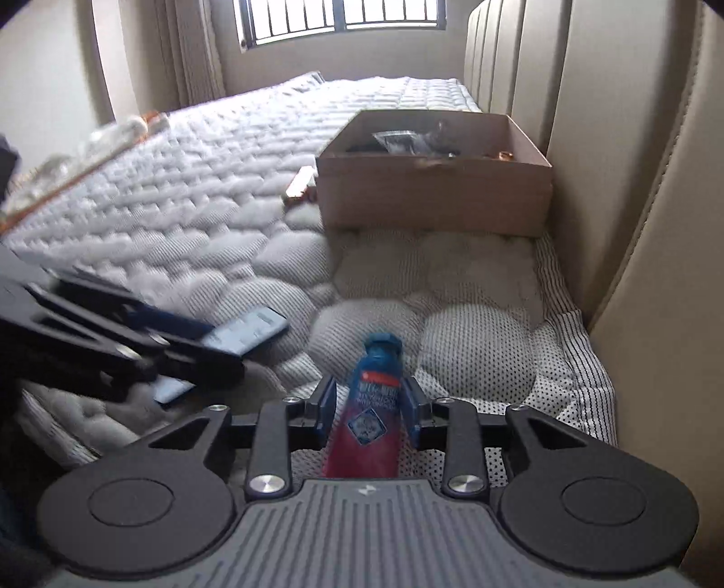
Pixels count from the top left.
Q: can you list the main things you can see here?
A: bottle, open box, phone-like object, quilted mattress, window, robot grippers
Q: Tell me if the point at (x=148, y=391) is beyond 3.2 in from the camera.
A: yes
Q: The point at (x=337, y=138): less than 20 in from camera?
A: yes
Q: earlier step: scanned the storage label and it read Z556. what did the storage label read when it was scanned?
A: the storage label read Z556.
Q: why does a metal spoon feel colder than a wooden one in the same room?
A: metal conducts heat away from your hand faster than wood does.
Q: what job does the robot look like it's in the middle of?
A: tidying up things on a bed
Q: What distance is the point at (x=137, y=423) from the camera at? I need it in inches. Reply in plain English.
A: About 6.7 in.
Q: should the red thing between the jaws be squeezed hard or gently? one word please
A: gently
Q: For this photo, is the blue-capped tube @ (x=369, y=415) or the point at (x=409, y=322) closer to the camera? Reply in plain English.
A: I'd say the blue-capped tube @ (x=369, y=415).
